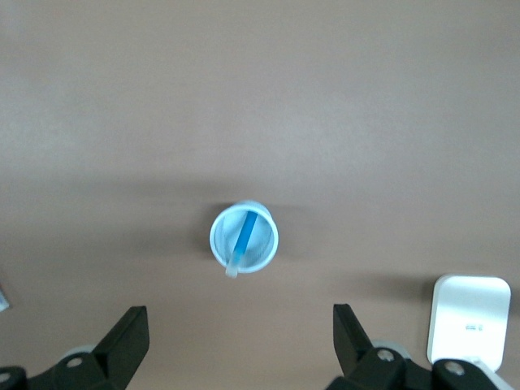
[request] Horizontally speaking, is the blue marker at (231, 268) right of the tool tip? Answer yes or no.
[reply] No
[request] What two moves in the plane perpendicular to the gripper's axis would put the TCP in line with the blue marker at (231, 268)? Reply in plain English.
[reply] Aligning the claw with the blue marker at (231, 268) in the gripper's frame takes 1.0 inches to the left and 2.4 inches down.
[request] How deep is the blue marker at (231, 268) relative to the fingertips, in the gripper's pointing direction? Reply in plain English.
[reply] The fingertips would draw level with the blue marker at (231, 268) after a forward move of 9.3 inches.
